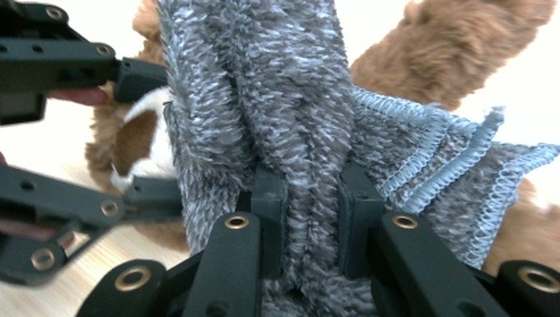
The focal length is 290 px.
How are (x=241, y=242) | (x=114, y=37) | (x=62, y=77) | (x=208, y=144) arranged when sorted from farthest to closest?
(x=114, y=37) → (x=62, y=77) → (x=208, y=144) → (x=241, y=242)

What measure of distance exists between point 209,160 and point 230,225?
0.081 ft

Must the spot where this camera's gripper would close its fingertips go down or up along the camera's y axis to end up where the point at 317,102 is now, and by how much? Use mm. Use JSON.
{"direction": "up", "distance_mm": 22}

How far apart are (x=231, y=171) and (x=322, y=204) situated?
0.030m

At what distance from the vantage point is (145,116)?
0.125 meters

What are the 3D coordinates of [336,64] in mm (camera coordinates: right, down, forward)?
(16, -26, 80)

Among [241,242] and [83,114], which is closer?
[241,242]

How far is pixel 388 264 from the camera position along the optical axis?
66 millimetres

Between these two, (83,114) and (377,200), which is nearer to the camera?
(377,200)

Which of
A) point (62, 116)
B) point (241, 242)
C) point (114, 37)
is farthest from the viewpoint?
point (114, 37)

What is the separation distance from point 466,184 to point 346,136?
0.041 metres

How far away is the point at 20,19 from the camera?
111 mm

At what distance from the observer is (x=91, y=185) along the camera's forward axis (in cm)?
21.4

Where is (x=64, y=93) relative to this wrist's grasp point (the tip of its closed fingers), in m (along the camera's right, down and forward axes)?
(-0.104, -0.035, 0.014)

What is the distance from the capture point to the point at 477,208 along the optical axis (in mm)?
87

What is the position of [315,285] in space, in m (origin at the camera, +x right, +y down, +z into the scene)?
(0.010, 0.036, 0.082)

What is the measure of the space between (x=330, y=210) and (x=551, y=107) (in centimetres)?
24.8

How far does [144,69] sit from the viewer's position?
137mm

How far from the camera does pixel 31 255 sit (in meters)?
0.086

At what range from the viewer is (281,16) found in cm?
7.5

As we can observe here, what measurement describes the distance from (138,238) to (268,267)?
0.517 feet

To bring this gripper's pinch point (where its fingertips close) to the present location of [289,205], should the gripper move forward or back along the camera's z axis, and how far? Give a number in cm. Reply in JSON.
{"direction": "back", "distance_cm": 3.2}

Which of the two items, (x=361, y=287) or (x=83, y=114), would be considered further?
(x=83, y=114)

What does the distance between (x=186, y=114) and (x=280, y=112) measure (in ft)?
0.089

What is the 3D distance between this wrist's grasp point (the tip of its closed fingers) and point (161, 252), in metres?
0.133

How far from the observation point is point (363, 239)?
0.246 ft

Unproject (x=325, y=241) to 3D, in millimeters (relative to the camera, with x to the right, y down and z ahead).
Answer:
(13, 24, 81)
